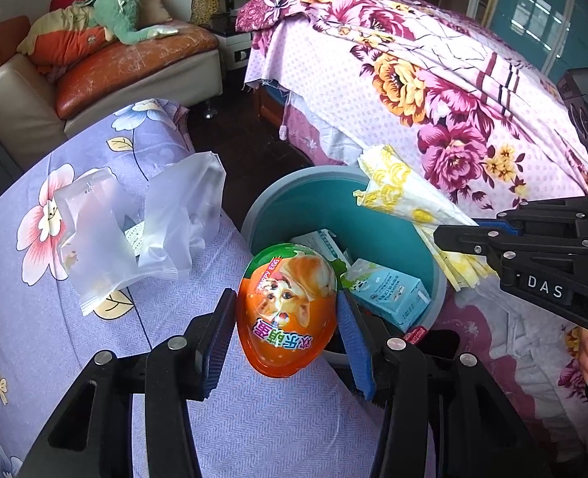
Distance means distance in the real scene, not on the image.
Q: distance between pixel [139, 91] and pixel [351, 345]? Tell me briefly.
95.1cm or so.
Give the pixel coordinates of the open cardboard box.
I can't find the open cardboard box in this picture.
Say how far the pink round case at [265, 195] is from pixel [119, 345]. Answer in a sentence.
There isn't a pink round case in this view.
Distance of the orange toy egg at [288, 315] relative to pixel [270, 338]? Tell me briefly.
Approximately 1.3cm.
